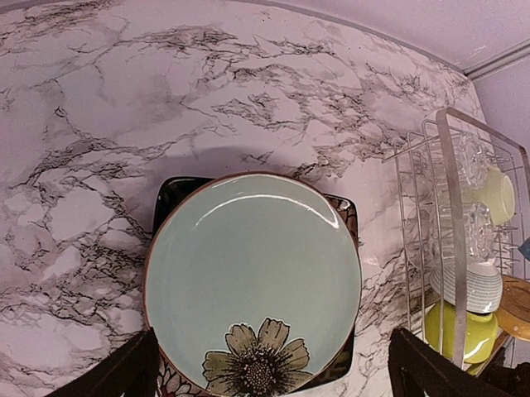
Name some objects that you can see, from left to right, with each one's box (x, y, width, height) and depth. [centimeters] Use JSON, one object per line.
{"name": "light green plate", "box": [144, 174, 217, 223], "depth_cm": 22.8}
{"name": "black tray", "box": [152, 177, 207, 219], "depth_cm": 20.6}
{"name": "metal dish rack", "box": [383, 108, 147, 261], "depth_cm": 53.1}
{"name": "clear drinking glass", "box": [400, 151, 34, 52], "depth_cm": 37.2}
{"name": "clear drinking glass", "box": [404, 207, 33, 63], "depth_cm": 34.8}
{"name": "yellow-green bowl", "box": [426, 302, 72, 62], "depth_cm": 24.0}
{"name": "clear drinking glass", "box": [429, 132, 60, 61], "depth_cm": 25.4}
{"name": "white ribbed bowl", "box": [430, 264, 73, 49], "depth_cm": 25.4}
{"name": "clear drinking glass", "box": [440, 203, 56, 59], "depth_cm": 24.6}
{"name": "pale yellow cup", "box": [462, 166, 53, 59], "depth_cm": 25.6}

